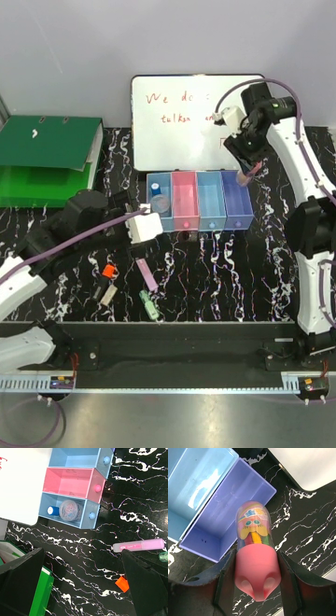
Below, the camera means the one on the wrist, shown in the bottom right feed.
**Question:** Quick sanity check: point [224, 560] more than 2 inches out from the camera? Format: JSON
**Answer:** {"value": true}

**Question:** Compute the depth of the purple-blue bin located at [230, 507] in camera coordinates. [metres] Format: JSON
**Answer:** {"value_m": 0.285}

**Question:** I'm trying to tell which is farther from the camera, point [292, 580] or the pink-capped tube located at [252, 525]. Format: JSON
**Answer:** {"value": "pink-capped tube located at [252, 525]"}

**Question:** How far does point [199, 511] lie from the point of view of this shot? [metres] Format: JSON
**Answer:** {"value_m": 0.212}

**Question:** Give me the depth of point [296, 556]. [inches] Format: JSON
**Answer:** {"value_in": 14.8}

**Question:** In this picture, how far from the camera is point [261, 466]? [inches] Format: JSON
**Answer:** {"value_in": 10.3}

